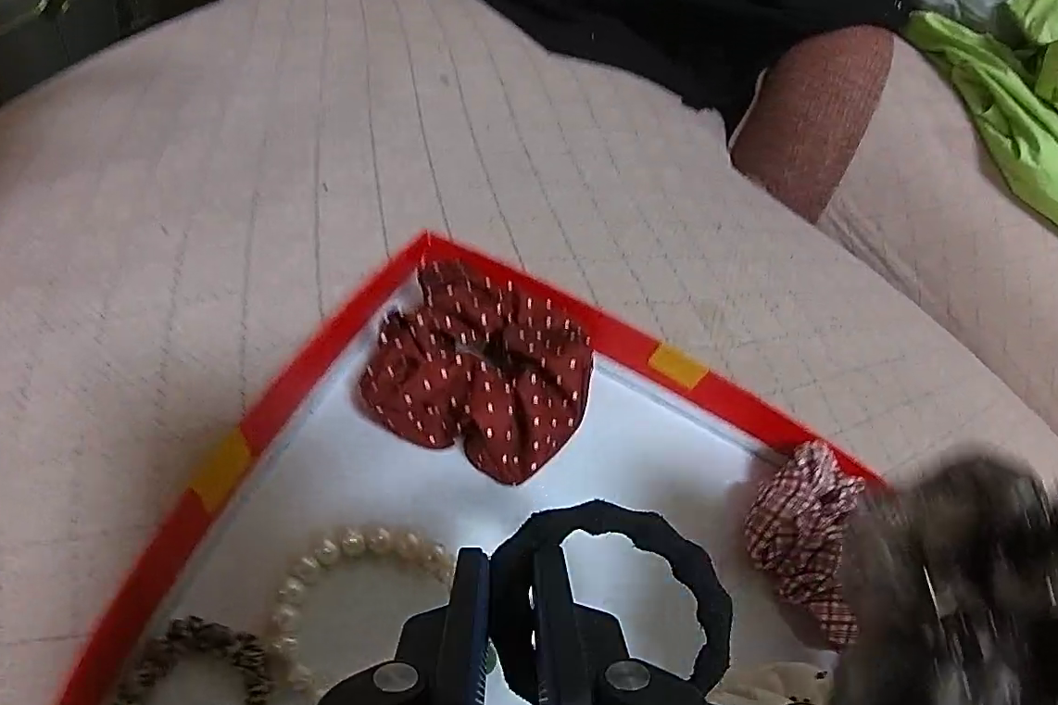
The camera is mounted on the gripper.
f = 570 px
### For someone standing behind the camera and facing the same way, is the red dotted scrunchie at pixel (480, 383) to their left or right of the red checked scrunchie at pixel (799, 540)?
left

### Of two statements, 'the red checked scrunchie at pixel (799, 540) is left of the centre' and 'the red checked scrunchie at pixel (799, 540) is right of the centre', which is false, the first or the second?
the first

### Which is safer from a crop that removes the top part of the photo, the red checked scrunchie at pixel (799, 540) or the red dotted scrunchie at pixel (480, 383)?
the red checked scrunchie

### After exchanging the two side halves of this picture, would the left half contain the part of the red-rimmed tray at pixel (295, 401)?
no

